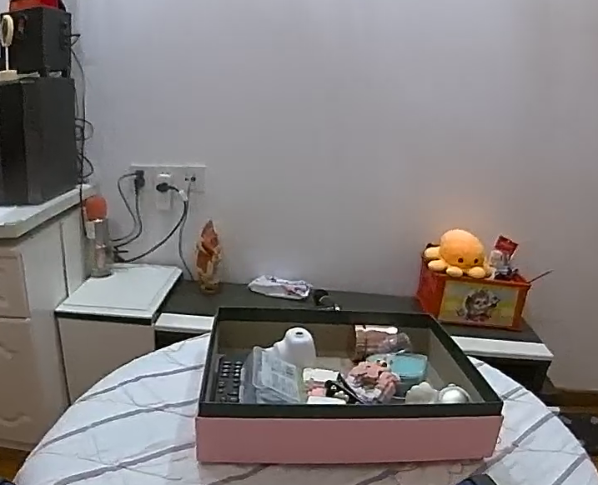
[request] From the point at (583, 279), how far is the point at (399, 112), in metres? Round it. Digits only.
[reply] 0.9
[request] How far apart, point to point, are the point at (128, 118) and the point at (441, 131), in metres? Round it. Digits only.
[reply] 1.0
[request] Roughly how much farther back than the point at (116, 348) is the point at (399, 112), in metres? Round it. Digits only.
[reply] 0.2
